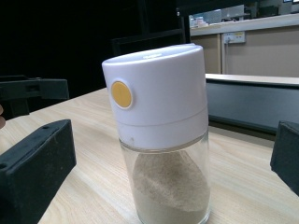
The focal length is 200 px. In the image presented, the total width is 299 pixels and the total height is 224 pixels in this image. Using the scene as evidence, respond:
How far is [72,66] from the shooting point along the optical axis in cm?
135.9

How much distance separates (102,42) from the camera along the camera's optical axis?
1.49 metres

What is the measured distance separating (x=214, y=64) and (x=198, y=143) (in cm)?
162.3

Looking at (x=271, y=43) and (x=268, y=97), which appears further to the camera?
(x=271, y=43)

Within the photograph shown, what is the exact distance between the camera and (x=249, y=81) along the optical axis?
44.5cm

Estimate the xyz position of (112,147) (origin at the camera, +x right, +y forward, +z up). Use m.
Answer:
(-0.052, 0.287, -0.049)

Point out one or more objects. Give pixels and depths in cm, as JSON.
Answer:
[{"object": "jar", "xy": [161, 140], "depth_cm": 11.2}]

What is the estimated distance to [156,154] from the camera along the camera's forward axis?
116 millimetres

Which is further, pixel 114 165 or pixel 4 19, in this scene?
pixel 4 19

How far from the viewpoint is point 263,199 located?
6.47 inches

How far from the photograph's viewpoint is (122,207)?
0.594 feet

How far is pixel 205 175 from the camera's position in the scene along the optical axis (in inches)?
5.27

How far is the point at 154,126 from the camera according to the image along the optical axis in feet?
0.36

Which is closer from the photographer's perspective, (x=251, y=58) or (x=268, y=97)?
(x=268, y=97)

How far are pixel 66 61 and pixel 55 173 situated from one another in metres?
1.39

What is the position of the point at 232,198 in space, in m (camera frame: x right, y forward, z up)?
(0.070, 0.171, -0.074)

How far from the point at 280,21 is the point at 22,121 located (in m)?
1.46

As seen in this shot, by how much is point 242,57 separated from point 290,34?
0.31 meters
